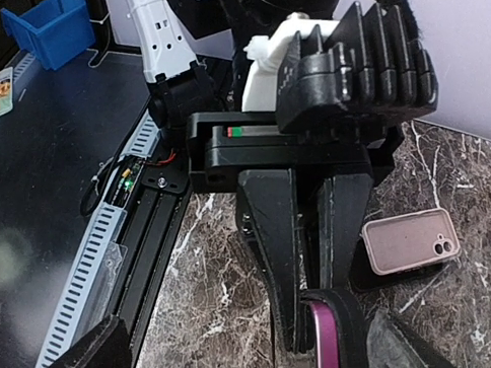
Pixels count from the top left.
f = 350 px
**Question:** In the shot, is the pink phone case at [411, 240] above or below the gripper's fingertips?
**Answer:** Above

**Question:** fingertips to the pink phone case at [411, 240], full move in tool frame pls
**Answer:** Right by 8.9 in, then down by 8.1 in, then forward by 11.5 in

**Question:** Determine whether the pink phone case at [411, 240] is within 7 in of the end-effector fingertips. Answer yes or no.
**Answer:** No

